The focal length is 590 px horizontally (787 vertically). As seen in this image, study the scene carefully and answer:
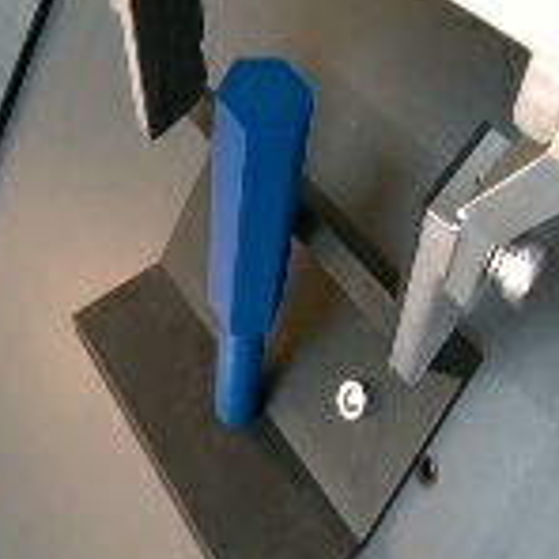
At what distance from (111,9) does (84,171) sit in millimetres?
61

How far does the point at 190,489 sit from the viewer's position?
0.619ft

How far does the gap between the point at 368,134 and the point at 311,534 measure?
0.339 feet

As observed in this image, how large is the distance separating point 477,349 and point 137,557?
15.4 cm

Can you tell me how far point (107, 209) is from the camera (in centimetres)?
27.9

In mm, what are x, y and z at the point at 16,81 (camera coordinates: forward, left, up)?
(333, 150, 85)

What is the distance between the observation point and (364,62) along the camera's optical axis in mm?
213

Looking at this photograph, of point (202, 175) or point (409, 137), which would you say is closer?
point (409, 137)

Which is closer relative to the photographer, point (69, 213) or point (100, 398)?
point (100, 398)

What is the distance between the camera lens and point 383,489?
183mm

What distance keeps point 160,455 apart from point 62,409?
10.9cm

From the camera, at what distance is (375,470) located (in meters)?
0.185

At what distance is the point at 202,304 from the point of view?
23.1 centimetres

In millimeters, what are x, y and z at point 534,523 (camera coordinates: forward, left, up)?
(165, -72, -52)

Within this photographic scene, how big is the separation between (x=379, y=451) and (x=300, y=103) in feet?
0.298

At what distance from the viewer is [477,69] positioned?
0.191m

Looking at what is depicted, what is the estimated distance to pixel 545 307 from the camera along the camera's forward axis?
171 millimetres

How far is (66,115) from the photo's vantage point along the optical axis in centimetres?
30.4

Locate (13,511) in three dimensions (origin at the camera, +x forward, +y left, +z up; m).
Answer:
(0.293, 0.138, -0.090)

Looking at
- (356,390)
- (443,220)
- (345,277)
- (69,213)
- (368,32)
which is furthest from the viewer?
(69,213)

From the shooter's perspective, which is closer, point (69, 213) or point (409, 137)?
point (409, 137)

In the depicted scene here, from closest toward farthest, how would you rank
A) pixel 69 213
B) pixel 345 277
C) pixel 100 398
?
pixel 345 277 → pixel 100 398 → pixel 69 213

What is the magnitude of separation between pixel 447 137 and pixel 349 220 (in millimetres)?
37
